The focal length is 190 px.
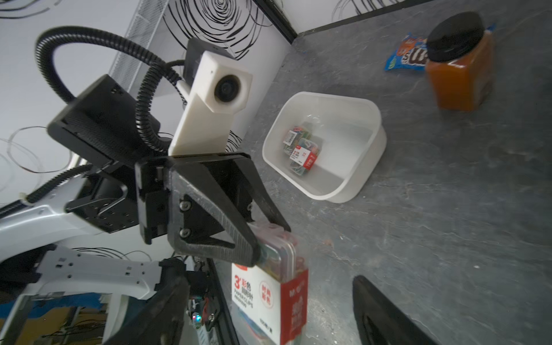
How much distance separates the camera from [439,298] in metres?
0.211

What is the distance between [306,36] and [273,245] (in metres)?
0.688

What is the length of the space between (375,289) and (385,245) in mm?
222

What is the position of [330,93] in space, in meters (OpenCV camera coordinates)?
(0.140, -0.172, 0.450)

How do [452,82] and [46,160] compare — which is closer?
[452,82]

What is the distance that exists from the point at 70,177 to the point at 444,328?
455mm

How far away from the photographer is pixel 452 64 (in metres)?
0.202

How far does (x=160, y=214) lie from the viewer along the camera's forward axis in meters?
0.153

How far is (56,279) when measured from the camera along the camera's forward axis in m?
0.316

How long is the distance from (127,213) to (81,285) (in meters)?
0.253

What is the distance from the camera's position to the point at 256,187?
5.96 inches

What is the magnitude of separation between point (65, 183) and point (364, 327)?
331 mm

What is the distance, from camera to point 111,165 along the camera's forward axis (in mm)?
196

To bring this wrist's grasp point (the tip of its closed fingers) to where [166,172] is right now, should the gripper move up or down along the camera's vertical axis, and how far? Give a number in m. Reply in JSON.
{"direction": "up", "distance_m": 0.050}

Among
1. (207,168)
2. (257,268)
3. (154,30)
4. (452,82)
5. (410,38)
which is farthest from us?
(154,30)

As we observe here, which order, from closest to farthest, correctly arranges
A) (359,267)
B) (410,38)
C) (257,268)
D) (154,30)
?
(257,268)
(359,267)
(410,38)
(154,30)

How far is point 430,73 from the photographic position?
0.744 feet

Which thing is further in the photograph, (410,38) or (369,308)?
(410,38)

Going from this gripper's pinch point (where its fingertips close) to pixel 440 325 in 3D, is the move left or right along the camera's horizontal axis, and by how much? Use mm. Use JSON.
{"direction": "right", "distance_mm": 180}

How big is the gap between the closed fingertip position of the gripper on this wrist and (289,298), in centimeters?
1.8

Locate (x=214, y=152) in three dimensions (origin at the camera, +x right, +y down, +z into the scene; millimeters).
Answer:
(-52, -16, 180)

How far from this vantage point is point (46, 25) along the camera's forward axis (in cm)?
45.3

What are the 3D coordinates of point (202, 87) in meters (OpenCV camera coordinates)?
(-0.046, -0.053, 0.131)

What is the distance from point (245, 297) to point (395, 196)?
0.252 m

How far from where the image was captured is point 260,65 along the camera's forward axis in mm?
714

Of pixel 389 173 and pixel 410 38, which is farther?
pixel 410 38

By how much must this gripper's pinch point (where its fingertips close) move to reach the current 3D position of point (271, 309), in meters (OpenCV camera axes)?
(0.000, 0.021, 0.012)
